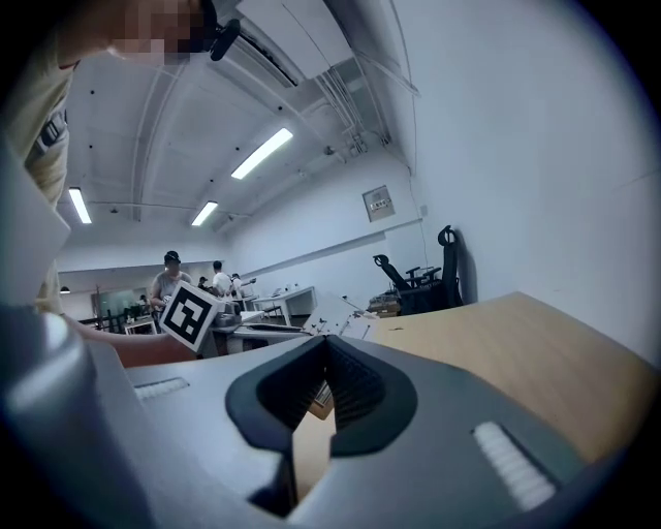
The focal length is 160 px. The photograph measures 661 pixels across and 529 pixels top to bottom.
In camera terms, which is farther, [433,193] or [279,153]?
[279,153]

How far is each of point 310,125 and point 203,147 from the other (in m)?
1.739

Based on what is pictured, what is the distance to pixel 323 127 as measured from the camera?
205.1cm

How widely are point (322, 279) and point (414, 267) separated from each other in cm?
177.6

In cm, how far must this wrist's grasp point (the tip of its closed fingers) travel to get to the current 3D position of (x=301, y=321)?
341.6

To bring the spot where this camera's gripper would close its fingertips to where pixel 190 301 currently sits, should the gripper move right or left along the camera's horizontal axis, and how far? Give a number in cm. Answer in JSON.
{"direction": "left", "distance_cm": 14.7}

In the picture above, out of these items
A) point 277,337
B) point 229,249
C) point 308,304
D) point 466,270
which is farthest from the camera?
point 229,249

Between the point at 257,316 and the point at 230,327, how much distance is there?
1.478 metres

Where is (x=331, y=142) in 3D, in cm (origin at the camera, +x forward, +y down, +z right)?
(229.2, -198.6, 7.6)

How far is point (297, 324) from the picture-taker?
9.958 ft

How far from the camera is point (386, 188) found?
2.401 meters

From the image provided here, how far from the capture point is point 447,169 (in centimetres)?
86.7

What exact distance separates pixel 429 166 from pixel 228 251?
5602 mm

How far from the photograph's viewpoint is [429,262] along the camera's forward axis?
7.137 ft

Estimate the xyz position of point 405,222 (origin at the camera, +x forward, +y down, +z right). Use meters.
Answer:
(2.319, -0.586, 1.263)

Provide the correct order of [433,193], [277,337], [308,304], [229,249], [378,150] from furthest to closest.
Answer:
[229,249] > [308,304] > [378,150] > [433,193] > [277,337]

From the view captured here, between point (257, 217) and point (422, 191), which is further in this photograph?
point (257, 217)

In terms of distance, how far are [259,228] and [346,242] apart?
2414 mm

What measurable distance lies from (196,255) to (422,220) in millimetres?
5587

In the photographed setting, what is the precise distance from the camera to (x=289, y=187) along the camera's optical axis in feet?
10.671

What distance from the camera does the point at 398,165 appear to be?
225.9 centimetres

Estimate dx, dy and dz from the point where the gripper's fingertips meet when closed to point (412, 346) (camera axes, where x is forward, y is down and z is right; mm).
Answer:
(305, 218, 273)

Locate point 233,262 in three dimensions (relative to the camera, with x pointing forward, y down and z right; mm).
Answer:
(4711, 124, -3043)

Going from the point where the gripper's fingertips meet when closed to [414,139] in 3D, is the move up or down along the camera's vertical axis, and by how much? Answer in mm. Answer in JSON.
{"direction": "up", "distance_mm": 1304}

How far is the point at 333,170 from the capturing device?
2.822 metres

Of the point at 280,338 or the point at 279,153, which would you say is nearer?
the point at 280,338

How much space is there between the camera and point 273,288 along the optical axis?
3.993 meters
